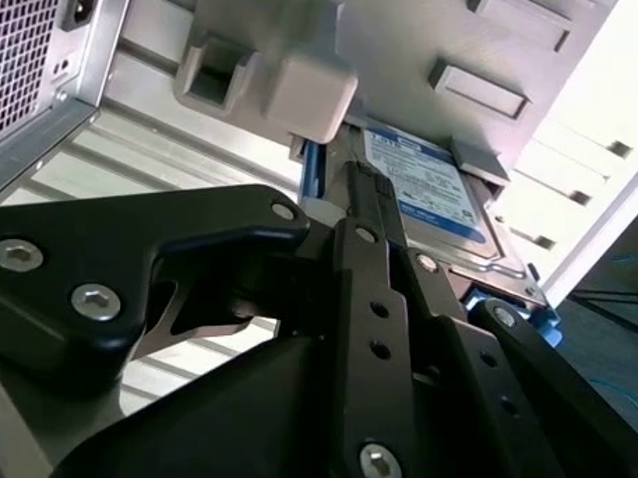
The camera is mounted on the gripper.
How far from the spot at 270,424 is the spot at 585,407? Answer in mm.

They're about 62 millimetres apart.

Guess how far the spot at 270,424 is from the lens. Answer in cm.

That's 7 centimetres.

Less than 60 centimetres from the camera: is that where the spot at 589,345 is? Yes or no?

no

